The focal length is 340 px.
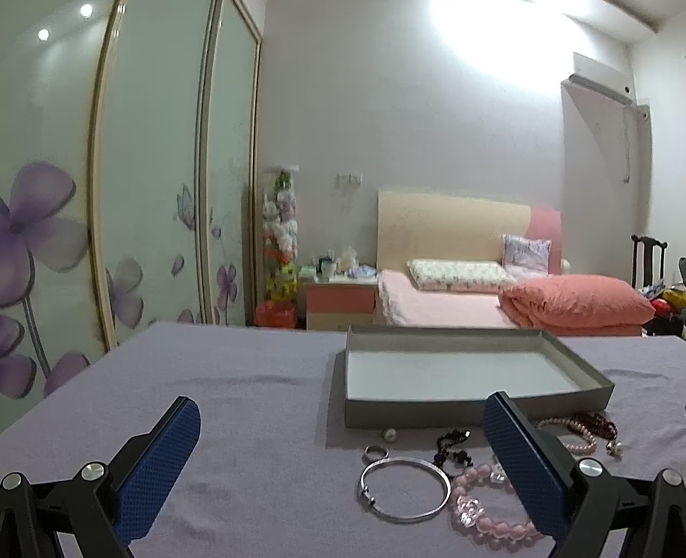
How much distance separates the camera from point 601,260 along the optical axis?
232.3 centimetres

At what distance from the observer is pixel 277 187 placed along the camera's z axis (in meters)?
2.17

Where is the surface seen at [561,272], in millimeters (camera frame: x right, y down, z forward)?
(1694, -72, 2250)

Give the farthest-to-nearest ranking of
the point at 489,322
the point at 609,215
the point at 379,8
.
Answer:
the point at 609,215 → the point at 379,8 → the point at 489,322

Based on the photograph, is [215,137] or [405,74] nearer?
[215,137]

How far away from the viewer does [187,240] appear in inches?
56.52

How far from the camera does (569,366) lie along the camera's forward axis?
1.264 feet

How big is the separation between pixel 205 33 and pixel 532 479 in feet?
6.20

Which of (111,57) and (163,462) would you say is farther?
(111,57)

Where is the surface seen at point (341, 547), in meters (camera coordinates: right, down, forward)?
(-0.001, 0.176, 0.173)

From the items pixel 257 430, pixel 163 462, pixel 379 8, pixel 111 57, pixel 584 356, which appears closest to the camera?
pixel 163 462

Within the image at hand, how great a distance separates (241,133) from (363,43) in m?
1.14

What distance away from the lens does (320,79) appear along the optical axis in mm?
2158

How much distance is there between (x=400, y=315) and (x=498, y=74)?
2061 millimetres

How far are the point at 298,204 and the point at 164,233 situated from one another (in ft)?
4.09

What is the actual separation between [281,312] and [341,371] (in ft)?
5.64

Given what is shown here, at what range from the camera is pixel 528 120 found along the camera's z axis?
2149 mm

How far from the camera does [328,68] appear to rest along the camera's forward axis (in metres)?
2.14

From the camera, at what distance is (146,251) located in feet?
3.56

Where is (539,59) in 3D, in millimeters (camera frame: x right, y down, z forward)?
(1607, -1838, 2021)

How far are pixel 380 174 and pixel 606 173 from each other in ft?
6.64

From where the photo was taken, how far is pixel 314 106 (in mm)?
2202
